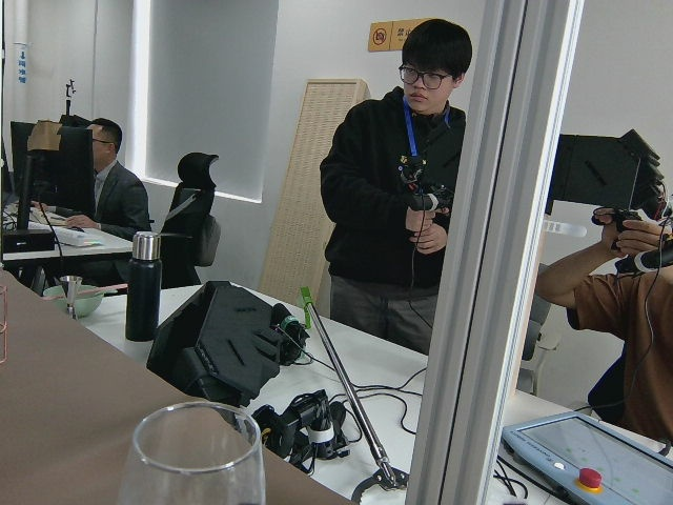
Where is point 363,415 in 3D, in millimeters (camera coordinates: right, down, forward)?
(43, 276, 819)

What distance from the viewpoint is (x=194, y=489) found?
21.8 centimetres

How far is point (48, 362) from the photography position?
28.62 inches

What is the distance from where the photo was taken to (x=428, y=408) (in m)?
0.403

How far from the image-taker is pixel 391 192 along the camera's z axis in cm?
139.4

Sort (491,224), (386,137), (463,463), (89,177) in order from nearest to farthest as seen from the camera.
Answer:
1. (491,224)
2. (463,463)
3. (386,137)
4. (89,177)

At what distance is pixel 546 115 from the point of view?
33.3 centimetres

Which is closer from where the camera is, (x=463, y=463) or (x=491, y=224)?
(x=491, y=224)

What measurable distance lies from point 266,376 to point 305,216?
2.032m

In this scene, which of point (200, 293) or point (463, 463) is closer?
point (463, 463)

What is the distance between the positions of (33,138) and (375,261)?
146.2cm

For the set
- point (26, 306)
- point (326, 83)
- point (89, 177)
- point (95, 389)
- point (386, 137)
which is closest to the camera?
point (95, 389)

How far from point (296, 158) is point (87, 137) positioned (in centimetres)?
127.2

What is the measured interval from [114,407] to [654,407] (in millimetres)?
1195

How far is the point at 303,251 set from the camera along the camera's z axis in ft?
9.186

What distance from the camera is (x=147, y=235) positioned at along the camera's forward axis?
1.072m

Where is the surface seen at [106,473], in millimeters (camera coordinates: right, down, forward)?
(-239, 230, 501)

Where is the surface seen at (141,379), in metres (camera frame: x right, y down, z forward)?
(-0.286, 0.187, 0.709)

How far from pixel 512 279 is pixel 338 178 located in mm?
1076

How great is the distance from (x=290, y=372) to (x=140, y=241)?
43.6 centimetres

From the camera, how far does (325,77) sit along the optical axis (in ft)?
9.555

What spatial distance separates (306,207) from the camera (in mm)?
2810

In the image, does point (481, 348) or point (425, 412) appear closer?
point (481, 348)
